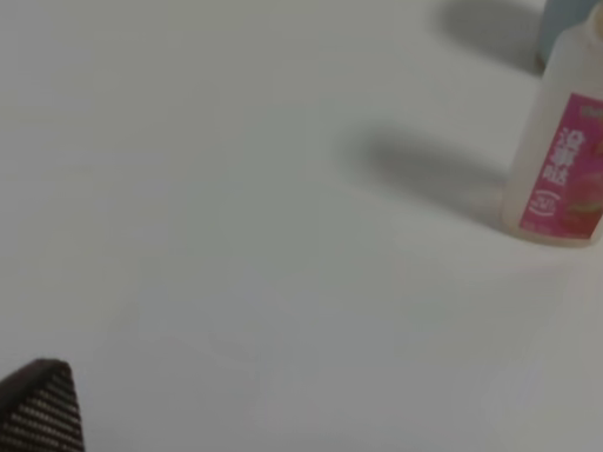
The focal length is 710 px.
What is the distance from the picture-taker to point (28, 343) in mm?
345

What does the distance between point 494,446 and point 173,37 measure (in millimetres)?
347

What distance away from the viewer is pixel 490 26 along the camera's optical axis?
1.734 ft

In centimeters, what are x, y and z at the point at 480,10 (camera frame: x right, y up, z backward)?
(13.5, 16.3, -54.2)

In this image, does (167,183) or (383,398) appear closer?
(383,398)

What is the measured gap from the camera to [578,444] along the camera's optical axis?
317mm

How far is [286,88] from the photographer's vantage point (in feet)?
1.558

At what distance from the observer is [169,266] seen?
37.6 centimetres

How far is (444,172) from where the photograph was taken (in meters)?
0.427

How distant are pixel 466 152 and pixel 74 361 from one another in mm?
256

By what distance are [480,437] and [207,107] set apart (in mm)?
262

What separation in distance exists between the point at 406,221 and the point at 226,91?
15.5 centimetres

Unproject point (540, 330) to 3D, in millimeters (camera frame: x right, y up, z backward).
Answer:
(120, -52, -356)

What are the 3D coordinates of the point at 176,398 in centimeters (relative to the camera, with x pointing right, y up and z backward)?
(-5.7, -7.9, -32.7)

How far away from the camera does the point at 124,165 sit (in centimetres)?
42.4

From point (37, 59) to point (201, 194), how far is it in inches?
6.58

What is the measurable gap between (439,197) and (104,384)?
21.0cm

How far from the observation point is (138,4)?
53.2cm

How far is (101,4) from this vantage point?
1.741 feet
